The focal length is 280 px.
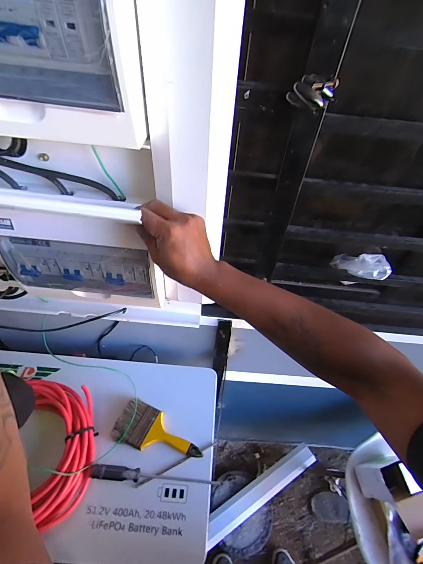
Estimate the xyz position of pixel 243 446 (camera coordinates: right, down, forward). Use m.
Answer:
(0.164, 0.833, 1.361)

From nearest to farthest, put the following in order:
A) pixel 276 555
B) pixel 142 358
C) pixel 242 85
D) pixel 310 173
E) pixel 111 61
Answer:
pixel 111 61, pixel 242 85, pixel 310 173, pixel 142 358, pixel 276 555

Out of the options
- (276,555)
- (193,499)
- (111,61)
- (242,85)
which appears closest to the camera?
(111,61)

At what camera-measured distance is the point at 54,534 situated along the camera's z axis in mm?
521

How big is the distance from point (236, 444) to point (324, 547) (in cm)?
52.4

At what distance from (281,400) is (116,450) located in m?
0.833

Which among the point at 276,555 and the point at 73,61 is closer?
the point at 73,61

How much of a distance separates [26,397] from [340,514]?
1388mm

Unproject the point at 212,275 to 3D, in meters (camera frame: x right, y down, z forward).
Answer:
(0.002, -0.008, 0.370)

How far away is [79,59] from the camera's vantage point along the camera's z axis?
269 mm

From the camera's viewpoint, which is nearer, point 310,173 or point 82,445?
point 310,173

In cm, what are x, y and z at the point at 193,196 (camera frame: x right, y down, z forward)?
(-2.4, -11.9, 39.2)

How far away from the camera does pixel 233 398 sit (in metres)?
1.250

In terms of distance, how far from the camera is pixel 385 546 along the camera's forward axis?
2.779ft

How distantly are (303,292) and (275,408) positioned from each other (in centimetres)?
81.7

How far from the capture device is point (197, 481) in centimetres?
58.9

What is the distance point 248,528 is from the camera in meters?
1.120

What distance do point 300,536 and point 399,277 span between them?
4.123 feet

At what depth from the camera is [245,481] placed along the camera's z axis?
1.238m

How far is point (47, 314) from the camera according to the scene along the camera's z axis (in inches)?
25.41

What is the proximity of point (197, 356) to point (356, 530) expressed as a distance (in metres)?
0.806

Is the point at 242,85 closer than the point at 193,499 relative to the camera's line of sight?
Yes

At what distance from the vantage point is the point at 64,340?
83.8 centimetres
